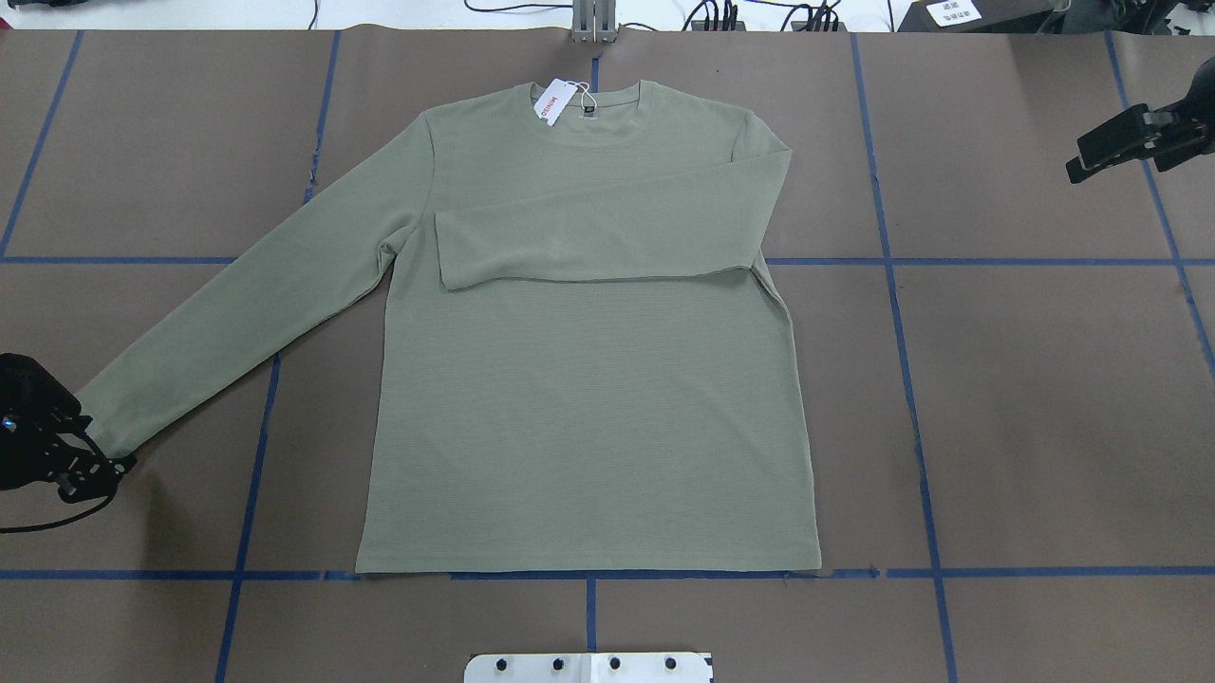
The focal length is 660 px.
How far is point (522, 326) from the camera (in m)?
0.860
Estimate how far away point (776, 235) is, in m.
0.913
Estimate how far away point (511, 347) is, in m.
0.852
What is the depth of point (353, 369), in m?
0.838
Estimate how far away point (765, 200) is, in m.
0.911
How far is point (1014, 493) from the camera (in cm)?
79.4
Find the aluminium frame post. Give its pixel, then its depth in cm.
(594, 21), 99.0 cm
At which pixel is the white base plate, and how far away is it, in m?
(598, 666), 0.704 m
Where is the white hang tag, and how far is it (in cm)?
(556, 97), 98.4 cm
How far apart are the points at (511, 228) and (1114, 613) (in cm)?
86.0
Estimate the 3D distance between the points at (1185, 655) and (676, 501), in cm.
58.3
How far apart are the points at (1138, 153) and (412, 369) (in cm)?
77.5
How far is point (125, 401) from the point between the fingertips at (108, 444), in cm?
6.1
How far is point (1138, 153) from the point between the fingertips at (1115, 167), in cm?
7.6
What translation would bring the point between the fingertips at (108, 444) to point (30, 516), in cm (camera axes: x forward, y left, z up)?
-1.6, 7.8, -8.1
